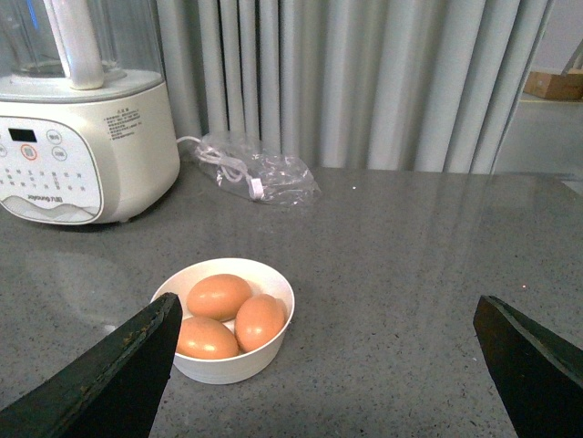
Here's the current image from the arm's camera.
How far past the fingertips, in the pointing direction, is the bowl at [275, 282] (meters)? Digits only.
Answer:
0.186
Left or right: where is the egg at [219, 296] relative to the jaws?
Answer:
left
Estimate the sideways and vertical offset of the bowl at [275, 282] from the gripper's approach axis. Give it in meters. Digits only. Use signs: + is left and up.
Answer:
(0.024, -0.144)
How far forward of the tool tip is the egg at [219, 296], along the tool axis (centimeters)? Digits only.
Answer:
16.5
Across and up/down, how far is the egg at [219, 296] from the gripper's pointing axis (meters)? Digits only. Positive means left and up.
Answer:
(0.071, -0.142)
